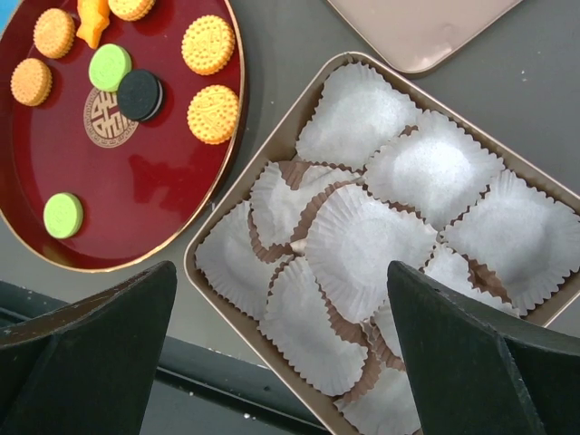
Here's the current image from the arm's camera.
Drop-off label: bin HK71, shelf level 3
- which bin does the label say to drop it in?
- Bin HK71
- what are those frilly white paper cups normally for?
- They normally hold individual cakes, pastries or sweets.
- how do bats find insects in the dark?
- Most insect-eating bats use echolocation, making calls and listening for the echoes.
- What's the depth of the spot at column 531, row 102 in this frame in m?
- About 0.229 meters from the camera.
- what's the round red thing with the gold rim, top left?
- It's a round serving tray with a gold emblem on it.
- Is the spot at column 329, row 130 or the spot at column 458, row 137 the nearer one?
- The closer one is the spot at column 458, row 137.
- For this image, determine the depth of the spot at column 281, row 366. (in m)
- The spot at column 281, row 366 sits about 0.230 meters away.
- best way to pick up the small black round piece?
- Grip lightly by its sides, don't squeeze
